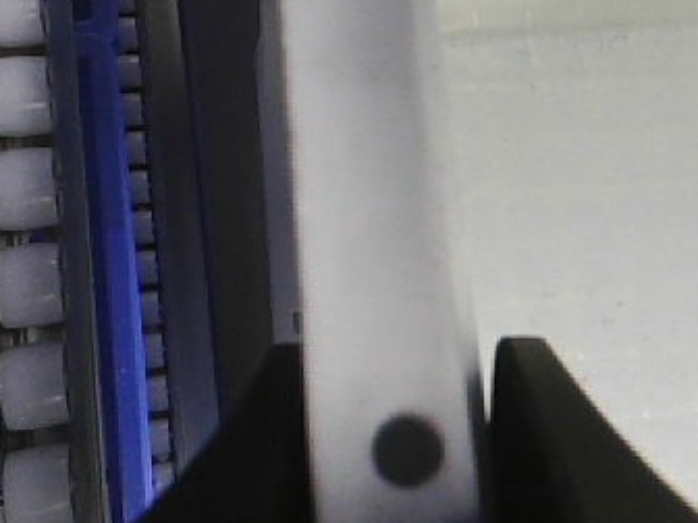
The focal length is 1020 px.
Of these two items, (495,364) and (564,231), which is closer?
(495,364)

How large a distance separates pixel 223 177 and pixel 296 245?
233mm

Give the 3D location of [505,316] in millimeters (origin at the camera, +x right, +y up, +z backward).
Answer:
(47, -17, -309)

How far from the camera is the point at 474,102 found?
320 mm

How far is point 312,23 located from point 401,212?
0.021m

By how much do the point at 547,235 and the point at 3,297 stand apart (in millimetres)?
191

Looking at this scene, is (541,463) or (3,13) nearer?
(541,463)

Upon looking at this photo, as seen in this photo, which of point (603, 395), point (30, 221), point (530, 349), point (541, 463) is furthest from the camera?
point (30, 221)

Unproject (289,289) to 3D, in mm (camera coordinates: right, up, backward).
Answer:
(-17, -8, -300)

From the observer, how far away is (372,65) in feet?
0.322

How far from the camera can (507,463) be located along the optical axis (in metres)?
0.105

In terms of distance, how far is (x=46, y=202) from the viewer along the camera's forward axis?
0.384 meters

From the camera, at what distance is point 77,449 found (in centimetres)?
34.7

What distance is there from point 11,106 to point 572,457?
347 mm

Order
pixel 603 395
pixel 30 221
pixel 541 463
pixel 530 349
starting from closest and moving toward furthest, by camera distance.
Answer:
pixel 541 463 < pixel 530 349 < pixel 603 395 < pixel 30 221

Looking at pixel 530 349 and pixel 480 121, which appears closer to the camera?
pixel 530 349

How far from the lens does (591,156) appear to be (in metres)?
0.320

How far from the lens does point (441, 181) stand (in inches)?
3.77

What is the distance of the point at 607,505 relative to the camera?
0.084 metres

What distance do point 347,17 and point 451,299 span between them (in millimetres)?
30

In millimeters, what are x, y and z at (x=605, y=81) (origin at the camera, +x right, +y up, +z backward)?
(82, 57, -323)

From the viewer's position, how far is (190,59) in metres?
0.331
